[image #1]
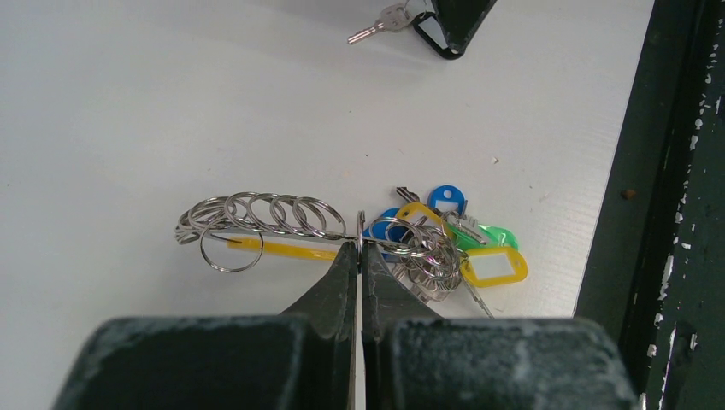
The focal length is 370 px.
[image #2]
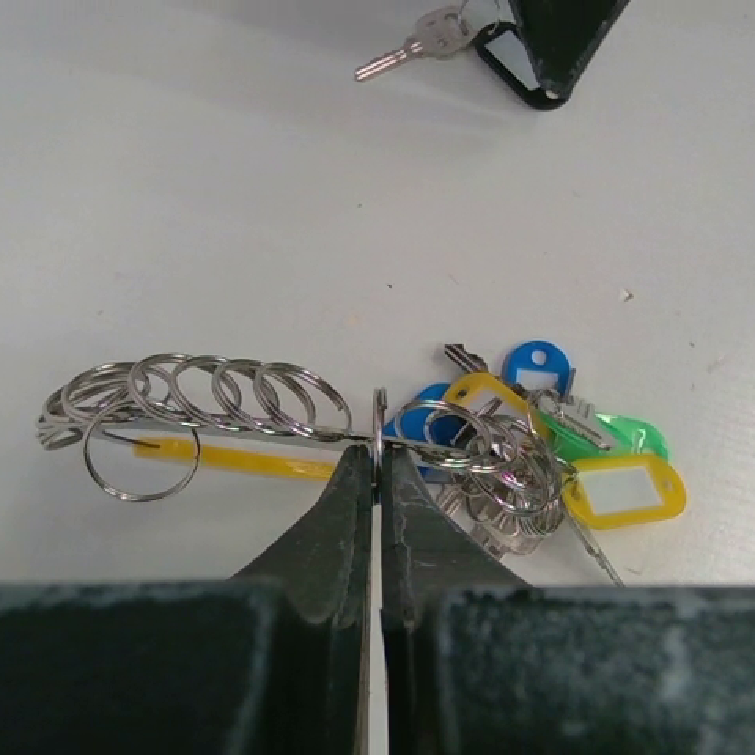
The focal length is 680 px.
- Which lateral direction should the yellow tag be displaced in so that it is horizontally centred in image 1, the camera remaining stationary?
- left
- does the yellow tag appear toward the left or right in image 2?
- right
